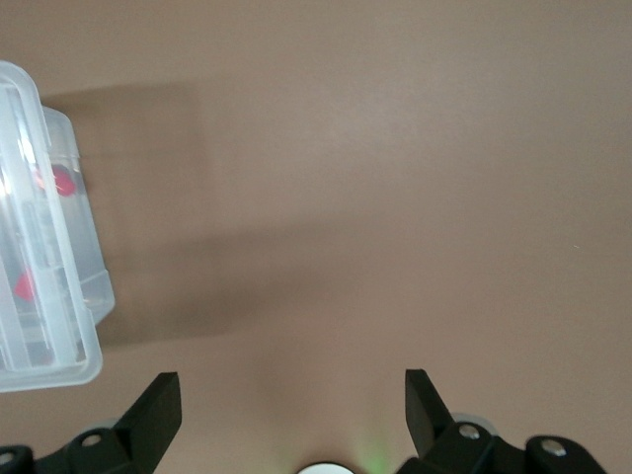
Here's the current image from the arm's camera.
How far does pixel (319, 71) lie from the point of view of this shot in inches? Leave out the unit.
22.3
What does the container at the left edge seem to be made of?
It seems to be made of clear plastic.
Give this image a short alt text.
Clear box on a brown surface
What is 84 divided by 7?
84 divided by 7 is 12.
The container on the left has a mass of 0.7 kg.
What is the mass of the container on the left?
0.7 kg
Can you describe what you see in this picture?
A clear plastic box with a couple of red things inside sits at the left on a plain brown surface, with two black gripper fingers at the bottom.
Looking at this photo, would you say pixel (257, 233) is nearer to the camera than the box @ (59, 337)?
No.
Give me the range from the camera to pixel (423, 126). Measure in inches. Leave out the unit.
22.7
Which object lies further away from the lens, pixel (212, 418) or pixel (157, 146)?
pixel (212, 418)
